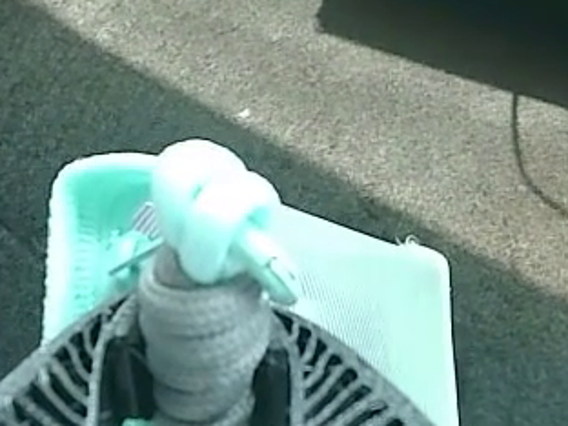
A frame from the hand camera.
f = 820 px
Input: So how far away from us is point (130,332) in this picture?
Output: 0.118 m
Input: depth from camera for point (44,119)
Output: 0.374 m
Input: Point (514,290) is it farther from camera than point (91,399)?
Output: yep
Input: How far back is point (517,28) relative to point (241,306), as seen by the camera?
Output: 0.272 m
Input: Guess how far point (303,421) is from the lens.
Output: 0.100 m
